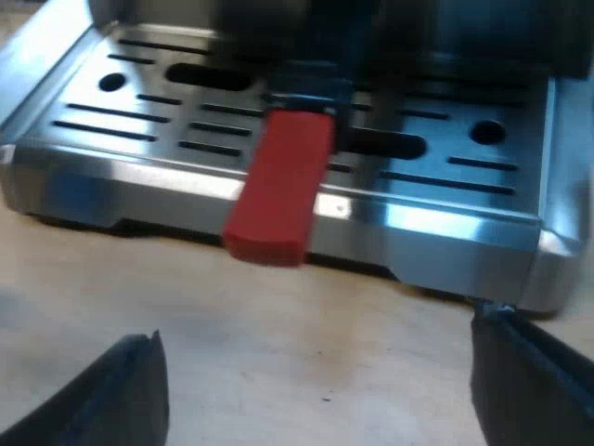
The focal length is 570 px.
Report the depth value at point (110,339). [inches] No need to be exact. ~12 inches
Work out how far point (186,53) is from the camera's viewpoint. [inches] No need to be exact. ~14 inches
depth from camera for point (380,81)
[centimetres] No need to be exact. ~33 centimetres
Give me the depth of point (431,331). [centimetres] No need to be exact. ~29 centimetres
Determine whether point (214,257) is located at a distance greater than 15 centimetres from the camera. yep
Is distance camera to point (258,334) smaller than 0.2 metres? nope
